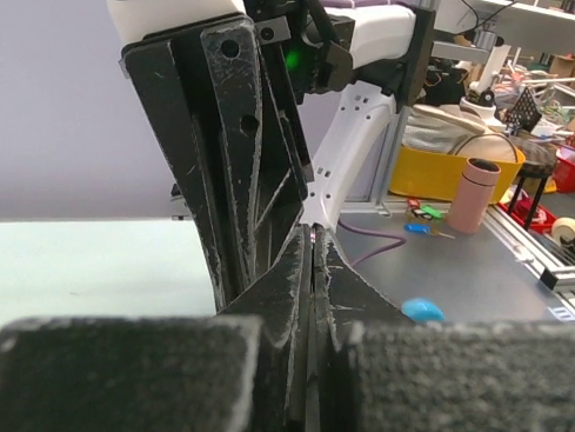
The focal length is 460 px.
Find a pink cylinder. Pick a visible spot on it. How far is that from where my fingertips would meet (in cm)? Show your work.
Where the fingertips would meet: at (312, 232), depth ≈ 14.9 cm
Pink cylinder: at (482, 173), depth ≈ 83.5 cm
Ahead = object depth - fingertip depth = 83.5 - 14.9 = 68.6 cm
Right of the fingertips ≈ 30.2 cm
Down from the fingertips ≈ -2.5 cm
Distance = sqrt(ahead^2 + right^2 + down^2) = sqrt(68.6^2 + 30.2^2 + (-2.5)^2) = 75.0 cm
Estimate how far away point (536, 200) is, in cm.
192.0
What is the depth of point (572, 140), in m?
3.689
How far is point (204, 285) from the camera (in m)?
0.632
